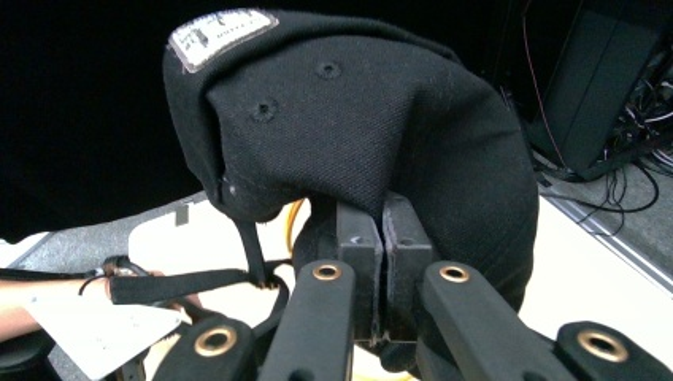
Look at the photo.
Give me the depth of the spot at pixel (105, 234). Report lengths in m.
I'd estimate 1.443 meters.

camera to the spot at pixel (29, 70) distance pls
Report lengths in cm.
Around 88.6 centimeters.

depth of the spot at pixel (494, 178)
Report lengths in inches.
I'd say 5.0 inches.

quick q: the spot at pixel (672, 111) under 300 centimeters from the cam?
Yes

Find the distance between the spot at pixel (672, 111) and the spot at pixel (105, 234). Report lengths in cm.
I get 232.3 centimeters.

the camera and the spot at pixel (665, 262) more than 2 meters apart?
No

